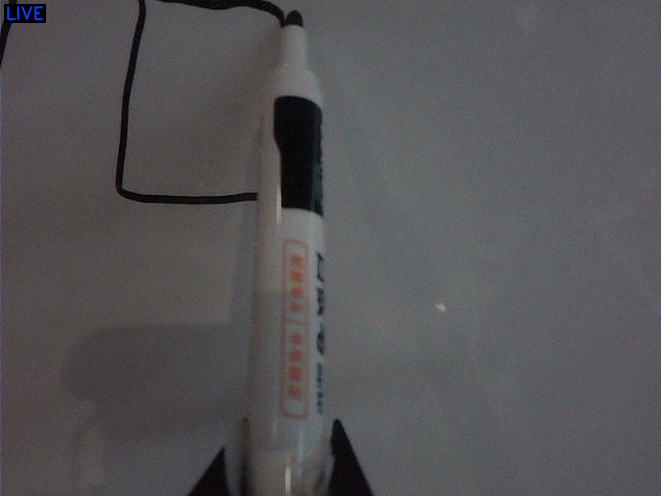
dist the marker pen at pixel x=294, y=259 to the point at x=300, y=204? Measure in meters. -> 0.012
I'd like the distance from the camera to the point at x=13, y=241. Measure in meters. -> 0.190
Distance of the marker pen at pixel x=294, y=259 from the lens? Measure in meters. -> 0.094
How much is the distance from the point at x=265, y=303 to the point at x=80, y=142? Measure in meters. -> 0.116
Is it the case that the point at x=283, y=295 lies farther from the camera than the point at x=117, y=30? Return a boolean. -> False
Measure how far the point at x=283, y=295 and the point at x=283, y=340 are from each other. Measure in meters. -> 0.009
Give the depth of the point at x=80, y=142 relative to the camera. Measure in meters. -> 0.165
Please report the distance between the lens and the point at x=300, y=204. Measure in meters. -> 0.098
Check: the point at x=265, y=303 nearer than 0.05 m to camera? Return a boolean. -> False
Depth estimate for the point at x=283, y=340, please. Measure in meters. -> 0.089
